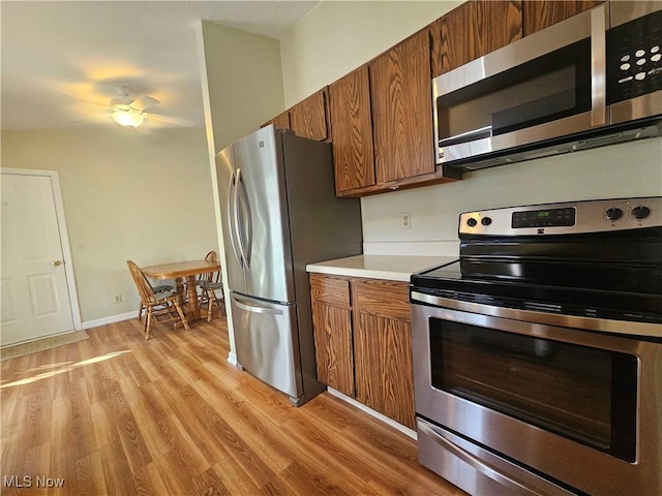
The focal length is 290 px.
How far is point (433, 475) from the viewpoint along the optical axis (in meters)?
1.33

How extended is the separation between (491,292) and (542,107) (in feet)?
2.44

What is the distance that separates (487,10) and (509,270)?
42.9 inches

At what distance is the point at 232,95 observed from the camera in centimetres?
253

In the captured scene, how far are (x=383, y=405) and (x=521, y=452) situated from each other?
69 centimetres

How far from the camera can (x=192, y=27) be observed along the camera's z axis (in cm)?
239

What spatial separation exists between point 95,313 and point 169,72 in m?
3.38

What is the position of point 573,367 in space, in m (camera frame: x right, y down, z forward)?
(0.78, 0.38, 0.94)

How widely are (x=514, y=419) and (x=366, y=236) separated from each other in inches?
56.8

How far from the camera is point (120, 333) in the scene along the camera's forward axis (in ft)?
12.3

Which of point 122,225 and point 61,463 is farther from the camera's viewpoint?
point 122,225

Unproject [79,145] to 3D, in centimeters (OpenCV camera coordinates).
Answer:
(-340, -139, 395)

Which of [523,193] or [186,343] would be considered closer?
[523,193]

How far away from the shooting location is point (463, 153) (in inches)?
52.4

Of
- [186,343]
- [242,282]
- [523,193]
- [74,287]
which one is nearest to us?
[523,193]

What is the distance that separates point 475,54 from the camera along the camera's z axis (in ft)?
4.18

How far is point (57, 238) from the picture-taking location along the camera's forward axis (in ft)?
12.6

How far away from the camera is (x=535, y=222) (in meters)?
1.23

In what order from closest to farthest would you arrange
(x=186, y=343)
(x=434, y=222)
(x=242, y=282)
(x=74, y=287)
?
1. (x=434, y=222)
2. (x=242, y=282)
3. (x=186, y=343)
4. (x=74, y=287)

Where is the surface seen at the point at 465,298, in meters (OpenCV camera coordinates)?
(0.51, 0.19, 1.12)

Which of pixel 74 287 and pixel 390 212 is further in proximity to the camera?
pixel 74 287

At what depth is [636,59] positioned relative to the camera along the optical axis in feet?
3.11

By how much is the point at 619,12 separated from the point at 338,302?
1636mm
